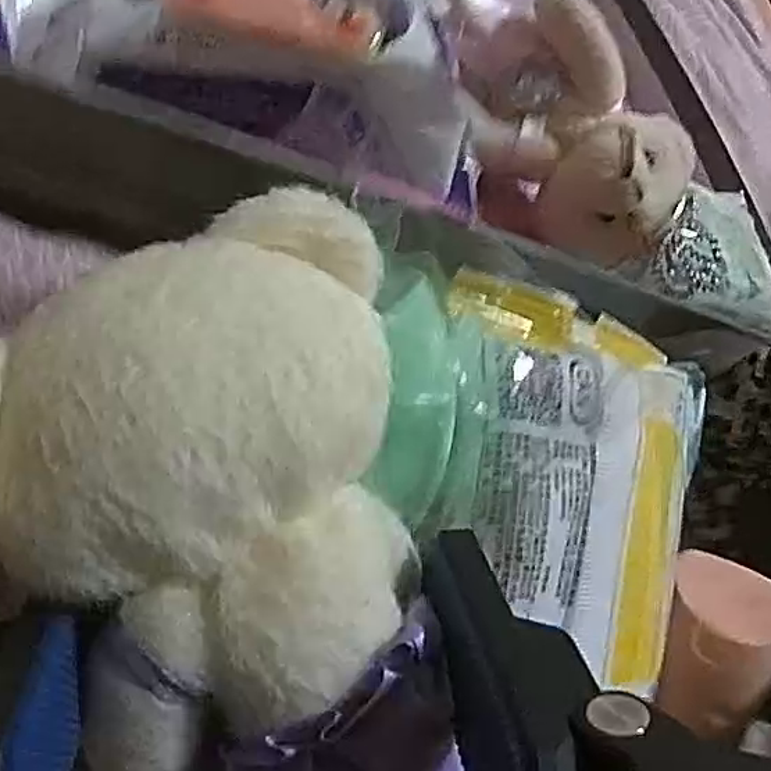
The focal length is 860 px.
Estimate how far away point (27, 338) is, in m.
0.101
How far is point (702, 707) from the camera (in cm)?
16.6
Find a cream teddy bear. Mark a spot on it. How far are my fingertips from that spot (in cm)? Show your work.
Where the fingertips would meet: pixel (269, 556), depth: about 13.1 cm
Cream teddy bear: pixel (167, 441), depth: about 9.4 cm
Forward = object depth - fingertip depth = 9.4 - 13.1 = -3.7 cm
Right of the fingertips: about -1.1 cm
Down from the fingertips: about -2.3 cm
Distance = sqrt(forward^2 + right^2 + down^2) = sqrt((-3.7)^2 + (-1.1)^2 + (-2.3)^2) = 4.5 cm
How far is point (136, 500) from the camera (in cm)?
9.3
